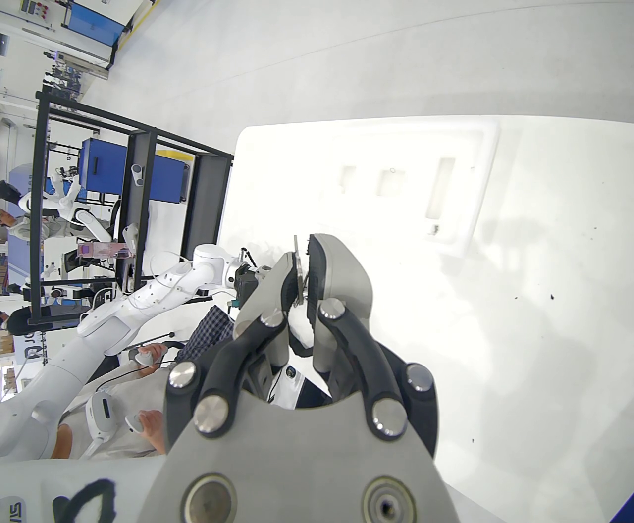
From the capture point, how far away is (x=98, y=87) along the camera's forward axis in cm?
426.4

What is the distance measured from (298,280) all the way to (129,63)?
18.378ft

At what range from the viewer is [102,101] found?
4.073m

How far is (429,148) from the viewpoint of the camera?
1.232ft

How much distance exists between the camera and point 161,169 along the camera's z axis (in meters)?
1.941

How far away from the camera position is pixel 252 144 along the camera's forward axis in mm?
693

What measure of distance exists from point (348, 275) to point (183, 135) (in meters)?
2.801

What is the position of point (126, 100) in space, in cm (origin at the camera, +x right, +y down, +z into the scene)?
(-291.8, -235.8, 350.4)

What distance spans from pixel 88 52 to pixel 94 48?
0.452 ft

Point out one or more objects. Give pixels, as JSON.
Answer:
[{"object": "key", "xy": [297, 262]}]

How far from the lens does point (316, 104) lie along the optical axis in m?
1.294

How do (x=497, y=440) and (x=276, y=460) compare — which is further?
(x=497, y=440)

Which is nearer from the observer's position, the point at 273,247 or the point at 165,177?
the point at 273,247

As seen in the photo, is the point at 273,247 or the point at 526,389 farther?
the point at 273,247

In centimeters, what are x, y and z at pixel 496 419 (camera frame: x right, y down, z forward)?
(28.5, 26.0, 33.7)

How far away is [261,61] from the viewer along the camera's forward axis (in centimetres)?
159.6

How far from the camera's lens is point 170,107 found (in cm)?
251.9

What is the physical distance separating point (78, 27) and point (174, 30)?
280.4 centimetres
